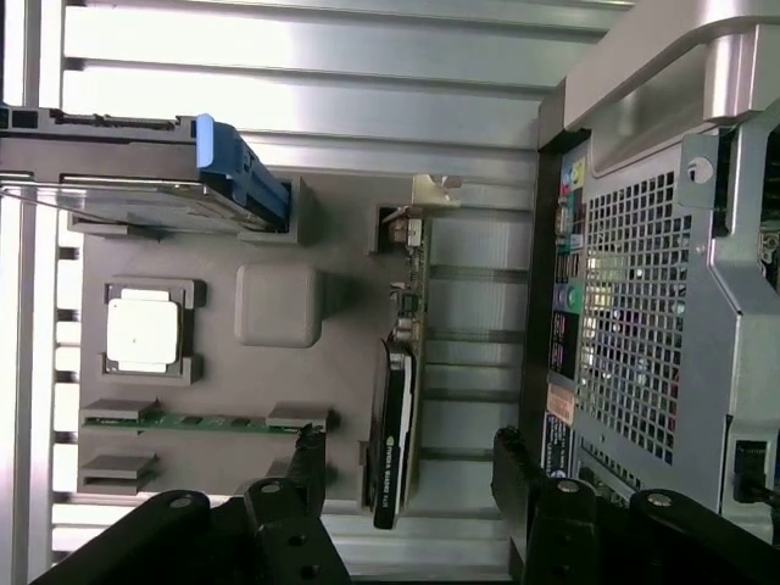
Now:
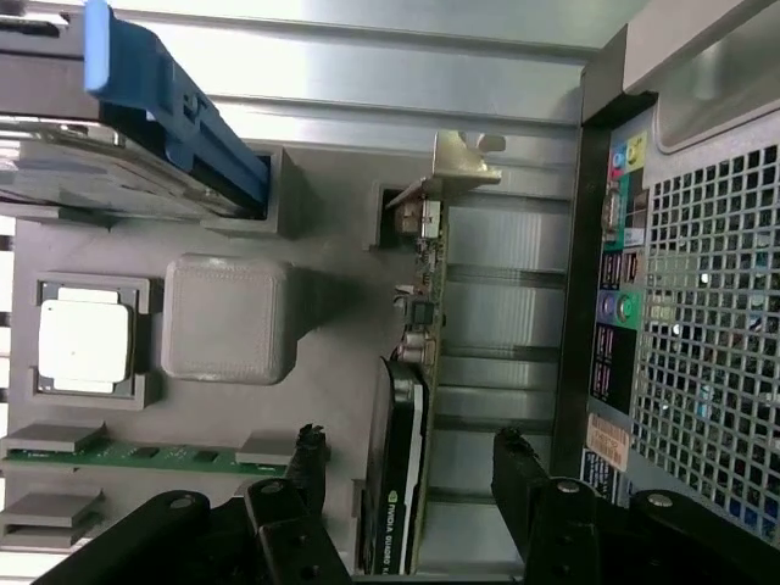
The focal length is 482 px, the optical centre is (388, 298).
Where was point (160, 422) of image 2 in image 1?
[202, 396]
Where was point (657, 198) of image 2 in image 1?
[591, 211]
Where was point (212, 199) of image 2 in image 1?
[251, 219]
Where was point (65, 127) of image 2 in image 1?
[177, 185]
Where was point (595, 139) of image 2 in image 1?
[549, 162]
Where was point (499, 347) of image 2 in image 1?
[476, 332]
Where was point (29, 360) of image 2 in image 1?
[99, 347]
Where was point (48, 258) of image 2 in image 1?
[111, 265]
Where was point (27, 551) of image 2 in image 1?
[96, 503]
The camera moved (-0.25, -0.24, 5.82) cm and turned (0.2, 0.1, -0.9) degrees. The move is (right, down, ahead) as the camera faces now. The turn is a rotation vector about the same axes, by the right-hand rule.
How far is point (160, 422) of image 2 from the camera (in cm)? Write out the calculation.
Same point in image 1: (202, 396)
Lens distortion: small
Corrected for the turn = (202, 396) rotated by (-0.2, -0.1, 0.9) degrees = (199, 395)
Parallax in x = 199 - 160 = 39 px
Pixels from centre = 199 - 388 = -189 px
Depth = (focal length * move right - pixels from centre * move ahead) / parallax = (482 * (-0.25) - (-189) * 5.82) / 39 = (-120.5 - (-1099.98)) / 39 = 979.48 / 39 = 25.1 cm
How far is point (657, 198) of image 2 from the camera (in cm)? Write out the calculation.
Same point in image 1: (591, 211)
Lens distortion: small
Corrected for the turn = (591, 211) rotated by (-0.2, -0.1, 0.9) degrees = (591, 216)
Parallax in x = 591 - 657 = -66 px
Pixels from centre = 591 - 388 = 203 px
Depth = (focal length * move right - pixels from centre * move ahead) / parallax = (482 * (-0.25) - 203 * 5.82) / (-66) = (-120.5 - 1181.46) / (-66) = -1301.96 / (-66) = 19.7 cm
